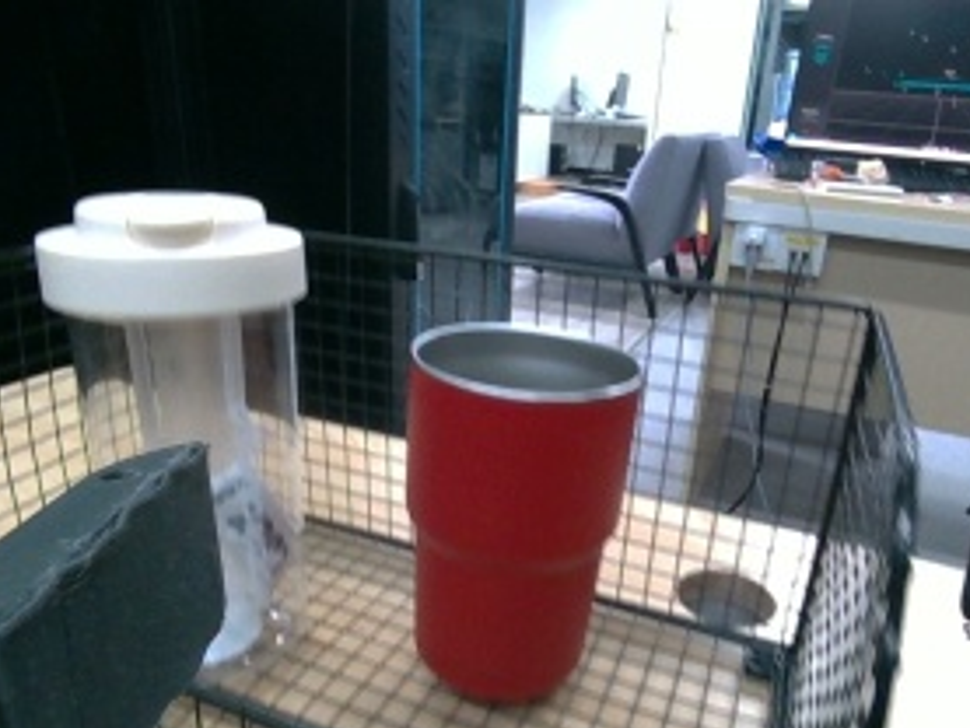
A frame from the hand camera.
How long is the tumbler located at (523, 509) please in mm? A rough figure will do. Format: JSON
Answer: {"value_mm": 146}
Set the gripper width for the tumbler located at (523, 509): how wide is it in mm? A rough figure will do. Format: JSON
Answer: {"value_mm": 74}
What depth would a depth sensor at the camera report for the bottle located at (180, 383) in mm? A rough figure will do. Format: JSON
Answer: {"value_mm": 244}
